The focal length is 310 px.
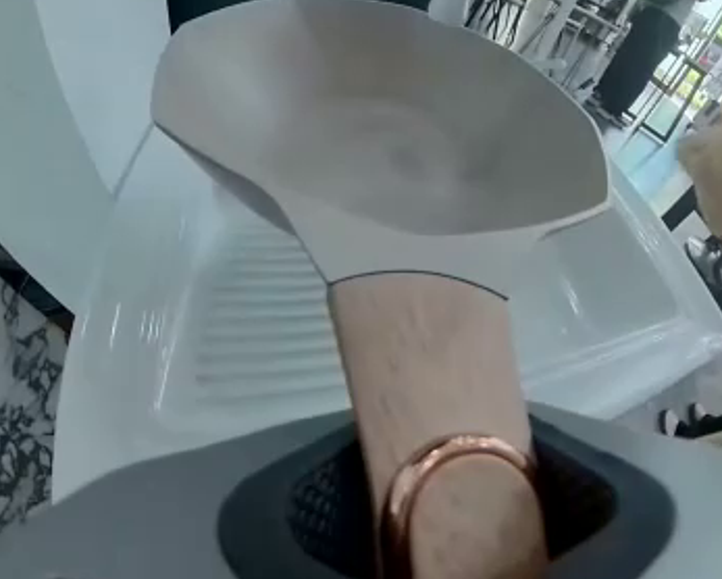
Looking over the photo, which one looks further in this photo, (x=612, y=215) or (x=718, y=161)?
(x=612, y=215)

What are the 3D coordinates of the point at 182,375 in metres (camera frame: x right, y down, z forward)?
(-0.138, 0.067, 0.238)

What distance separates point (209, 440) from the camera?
20.8cm

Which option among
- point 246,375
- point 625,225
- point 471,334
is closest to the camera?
point 471,334

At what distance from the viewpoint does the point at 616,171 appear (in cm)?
40.3

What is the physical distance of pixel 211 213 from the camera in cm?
34.1

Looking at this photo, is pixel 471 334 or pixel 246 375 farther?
pixel 246 375

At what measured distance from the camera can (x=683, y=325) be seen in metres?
0.265

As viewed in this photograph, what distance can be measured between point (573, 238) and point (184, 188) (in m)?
0.482

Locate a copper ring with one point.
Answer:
(400,502)

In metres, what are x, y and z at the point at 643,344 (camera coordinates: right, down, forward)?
(0.310, 0.074, 0.262)

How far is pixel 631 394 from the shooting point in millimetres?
230

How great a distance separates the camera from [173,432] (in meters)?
0.206

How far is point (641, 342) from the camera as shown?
0.867 ft

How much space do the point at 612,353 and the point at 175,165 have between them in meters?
0.515

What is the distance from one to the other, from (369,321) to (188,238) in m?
0.286

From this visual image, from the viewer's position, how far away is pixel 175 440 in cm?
20.3

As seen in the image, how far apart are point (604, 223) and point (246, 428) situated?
0.498m
